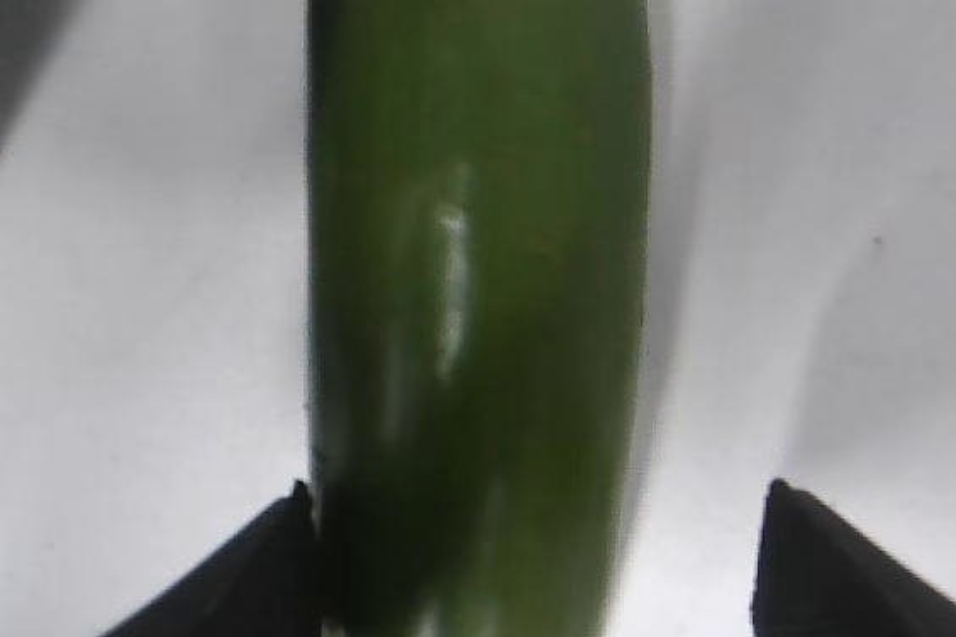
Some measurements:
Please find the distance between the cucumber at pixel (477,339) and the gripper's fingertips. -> approx. 3.7 cm
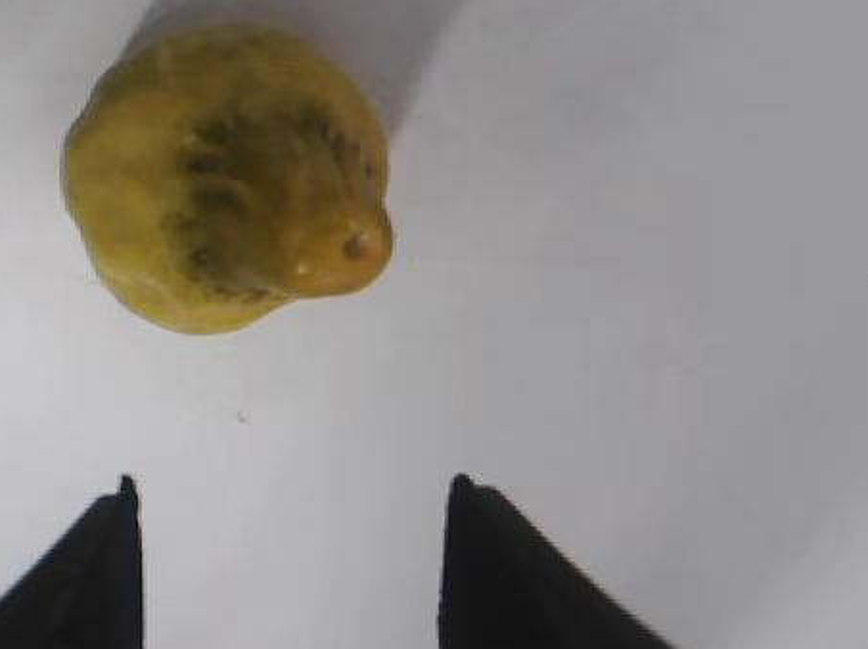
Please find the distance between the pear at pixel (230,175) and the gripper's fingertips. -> approx. 9.4 cm
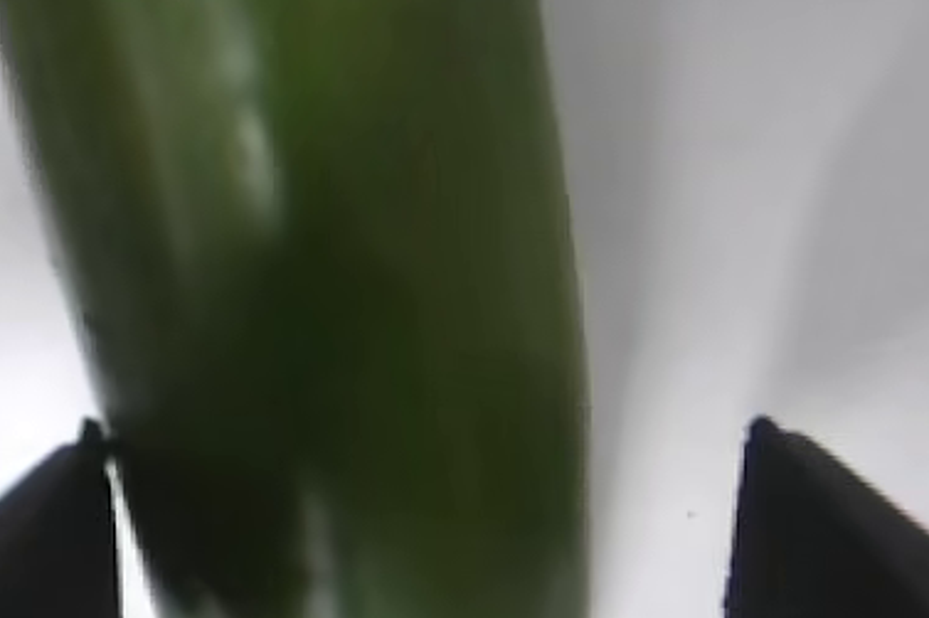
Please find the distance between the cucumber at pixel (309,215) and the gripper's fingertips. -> approx. 4.1 cm
